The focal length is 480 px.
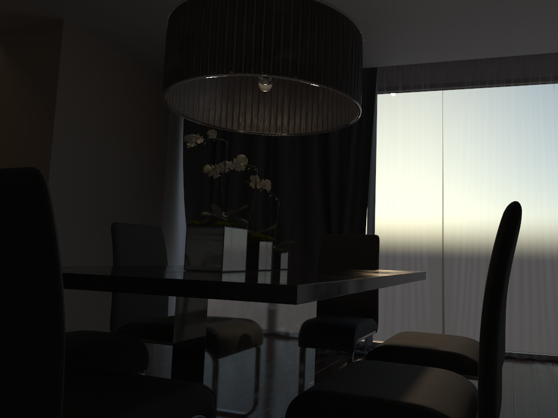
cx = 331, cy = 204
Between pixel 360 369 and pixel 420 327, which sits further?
pixel 420 327

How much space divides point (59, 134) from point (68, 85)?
386mm

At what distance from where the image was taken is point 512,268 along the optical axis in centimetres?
421

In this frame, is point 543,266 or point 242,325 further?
point 543,266

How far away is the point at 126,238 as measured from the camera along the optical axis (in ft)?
8.05

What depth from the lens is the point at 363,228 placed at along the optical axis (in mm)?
4410

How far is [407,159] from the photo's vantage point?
453 centimetres

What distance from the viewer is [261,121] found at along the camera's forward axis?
7.11 feet

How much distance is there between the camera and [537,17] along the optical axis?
3290 mm

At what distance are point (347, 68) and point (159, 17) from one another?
2.28 metres

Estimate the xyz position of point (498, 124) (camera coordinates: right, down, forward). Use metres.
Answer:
(1.52, -0.73, 4.37)

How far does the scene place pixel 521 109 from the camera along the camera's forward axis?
4.29m

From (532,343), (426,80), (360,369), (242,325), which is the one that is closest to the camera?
(360,369)

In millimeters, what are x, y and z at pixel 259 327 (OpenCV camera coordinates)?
(-268, 456, 1766)

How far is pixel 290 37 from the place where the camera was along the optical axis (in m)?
1.63

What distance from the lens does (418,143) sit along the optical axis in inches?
176

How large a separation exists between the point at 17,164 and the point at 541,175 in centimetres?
422

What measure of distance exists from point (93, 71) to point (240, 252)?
2.93m

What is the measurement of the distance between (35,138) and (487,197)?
365 cm

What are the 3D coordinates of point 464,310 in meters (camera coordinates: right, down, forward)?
(1.18, 0.95, 4.26)

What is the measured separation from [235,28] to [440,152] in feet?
10.3

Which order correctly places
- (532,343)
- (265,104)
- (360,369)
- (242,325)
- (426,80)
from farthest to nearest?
(426,80), (532,343), (265,104), (242,325), (360,369)

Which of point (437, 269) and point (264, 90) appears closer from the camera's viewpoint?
point (264, 90)
